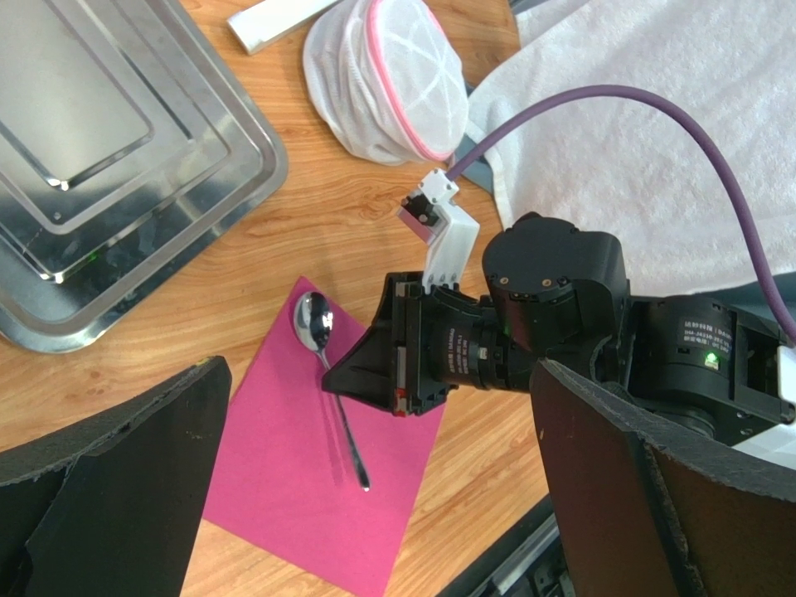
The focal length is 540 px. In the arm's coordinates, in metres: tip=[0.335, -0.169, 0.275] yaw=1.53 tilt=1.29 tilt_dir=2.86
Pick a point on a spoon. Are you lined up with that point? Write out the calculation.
Spoon: at (313, 316)
Spot straight below the gripper: (118, 432)
Gap right in the image ≈ 0.131 m
Gap up in the image ≈ 0.100 m
Image right, in the arm's axes = (cos(yaw), sin(yaw)) = (cos(1.53), sin(1.53)) = (0.041, 0.999)
Image up, in the arm's axes = (-sin(yaw), cos(yaw)) = (-0.999, 0.041)
Move = gap right × image right + gap up × image up = 0.131 × (0.041, 0.999) + 0.100 × (-0.999, 0.041) = (-0.095, 0.135) m
Target = tip + move = (0.335, -0.169) + (-0.095, 0.135) = (0.240, -0.034) m
Distance to move = √((-0.095)² + 0.135²) = 0.165 m
Lined up (within 0.02 m)? 0.165 ≥ 0.02, so no
